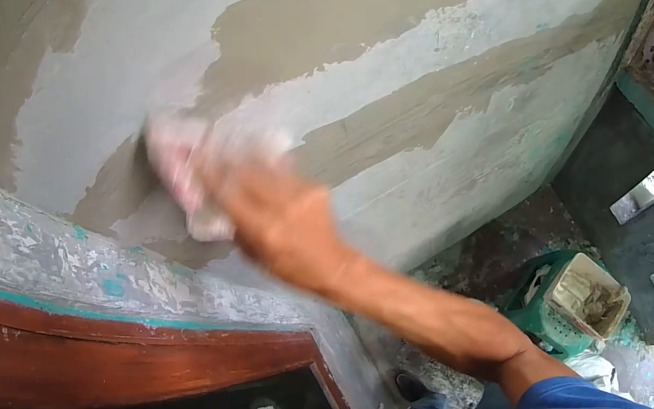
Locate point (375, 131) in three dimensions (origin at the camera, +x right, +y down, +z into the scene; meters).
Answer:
(0.068, -0.105, 0.469)

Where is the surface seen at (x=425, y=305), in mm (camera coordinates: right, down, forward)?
(95, 101, 309)

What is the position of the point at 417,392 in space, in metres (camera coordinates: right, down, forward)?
(0.332, 0.772, 1.162)

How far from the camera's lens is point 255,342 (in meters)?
0.658

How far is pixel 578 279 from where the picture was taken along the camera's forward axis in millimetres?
804

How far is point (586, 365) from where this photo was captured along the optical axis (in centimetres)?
93.8

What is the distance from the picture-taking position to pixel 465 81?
1.463ft

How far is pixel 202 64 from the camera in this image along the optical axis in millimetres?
268

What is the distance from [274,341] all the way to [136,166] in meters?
0.557

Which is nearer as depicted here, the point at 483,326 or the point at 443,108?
the point at 483,326

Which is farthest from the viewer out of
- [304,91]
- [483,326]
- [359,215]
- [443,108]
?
[359,215]

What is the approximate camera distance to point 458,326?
1.004 feet

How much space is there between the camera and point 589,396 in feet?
0.608

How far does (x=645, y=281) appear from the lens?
2.792 feet

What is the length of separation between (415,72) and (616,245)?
1.297 metres

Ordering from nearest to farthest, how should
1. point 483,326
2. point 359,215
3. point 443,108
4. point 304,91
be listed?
1. point 483,326
2. point 304,91
3. point 443,108
4. point 359,215

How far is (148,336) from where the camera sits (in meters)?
0.394

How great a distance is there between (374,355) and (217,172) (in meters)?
1.361

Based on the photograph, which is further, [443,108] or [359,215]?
[359,215]

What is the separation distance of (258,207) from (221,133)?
0.393 ft

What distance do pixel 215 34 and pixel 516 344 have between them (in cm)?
43.2

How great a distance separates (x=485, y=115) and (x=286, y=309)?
0.688 metres
